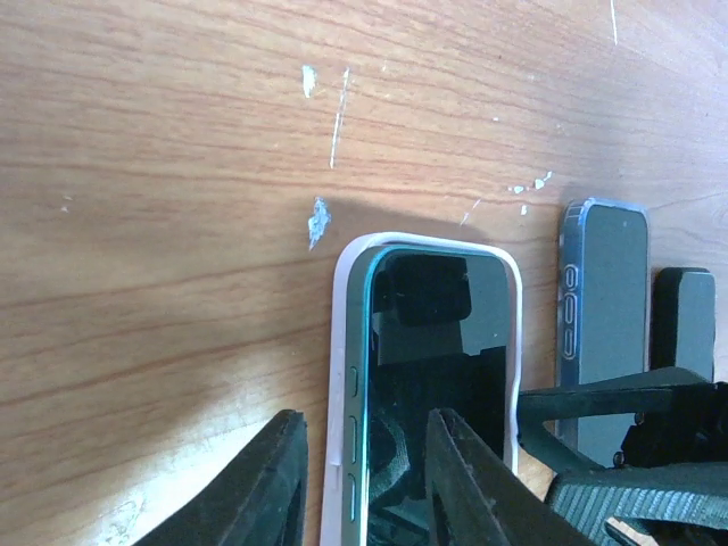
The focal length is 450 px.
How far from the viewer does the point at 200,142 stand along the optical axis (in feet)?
0.336

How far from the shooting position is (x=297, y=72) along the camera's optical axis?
0.118m

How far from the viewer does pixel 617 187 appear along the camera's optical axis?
0.238m

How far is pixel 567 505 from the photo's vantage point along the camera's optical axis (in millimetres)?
120

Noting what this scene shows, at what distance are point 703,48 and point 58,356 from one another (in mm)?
432

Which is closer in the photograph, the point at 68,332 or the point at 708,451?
the point at 68,332

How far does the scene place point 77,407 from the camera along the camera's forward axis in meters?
0.088

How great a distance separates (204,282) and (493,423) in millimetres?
107

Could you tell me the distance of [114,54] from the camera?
9.1 cm

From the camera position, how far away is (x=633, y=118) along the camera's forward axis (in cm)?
24.9

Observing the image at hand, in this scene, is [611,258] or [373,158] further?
[611,258]

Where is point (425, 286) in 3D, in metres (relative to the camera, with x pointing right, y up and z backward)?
(0.019, -0.003, -0.129)

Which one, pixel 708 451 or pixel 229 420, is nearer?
pixel 229 420

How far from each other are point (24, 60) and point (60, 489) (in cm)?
8.2

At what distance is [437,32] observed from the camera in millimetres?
150

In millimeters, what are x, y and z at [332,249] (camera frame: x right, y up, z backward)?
(-8, 7, -125)

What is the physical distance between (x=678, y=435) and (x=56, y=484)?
7.78 inches
